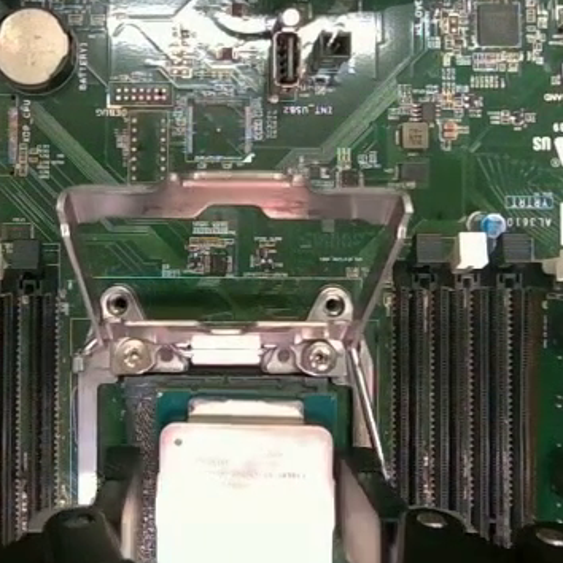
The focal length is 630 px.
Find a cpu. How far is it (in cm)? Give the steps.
Position in the image: (245, 496)
Edges: (155, 498), (334, 498)
Size in pixels = 334 - 155 = 179 px
Real size ≈ 4.4 cm
Distance = focal length * real size / size in pixels = 630 * 4.4 / 179 = 15.5 cm
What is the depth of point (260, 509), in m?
0.15
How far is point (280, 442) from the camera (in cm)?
15.5
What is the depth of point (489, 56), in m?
0.17
